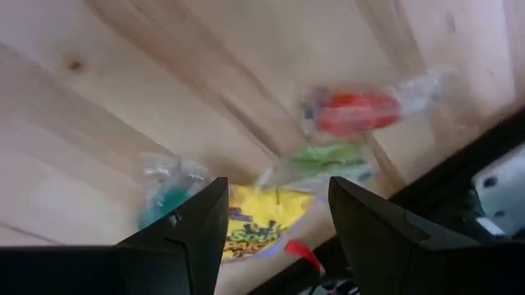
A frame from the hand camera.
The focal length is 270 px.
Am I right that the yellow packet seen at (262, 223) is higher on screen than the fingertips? no
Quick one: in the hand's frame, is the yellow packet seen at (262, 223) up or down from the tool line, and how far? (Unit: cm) 4.2 centimetres down
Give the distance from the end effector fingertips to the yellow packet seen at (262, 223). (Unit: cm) 5.6 centimetres
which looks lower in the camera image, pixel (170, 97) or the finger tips the finger tips
